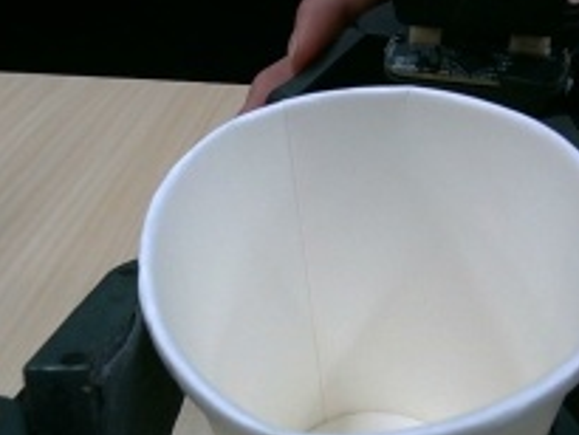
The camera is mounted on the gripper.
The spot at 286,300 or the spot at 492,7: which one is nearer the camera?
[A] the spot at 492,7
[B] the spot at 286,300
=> B
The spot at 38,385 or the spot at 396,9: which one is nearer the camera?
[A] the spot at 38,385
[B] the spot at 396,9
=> A
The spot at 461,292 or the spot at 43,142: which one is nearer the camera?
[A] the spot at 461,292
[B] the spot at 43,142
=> A
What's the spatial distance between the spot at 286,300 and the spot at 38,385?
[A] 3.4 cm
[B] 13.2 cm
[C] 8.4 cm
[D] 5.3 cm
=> D
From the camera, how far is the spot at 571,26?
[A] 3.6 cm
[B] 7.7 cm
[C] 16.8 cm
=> C
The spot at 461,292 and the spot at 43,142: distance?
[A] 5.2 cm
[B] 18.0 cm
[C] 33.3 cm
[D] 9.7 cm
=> C
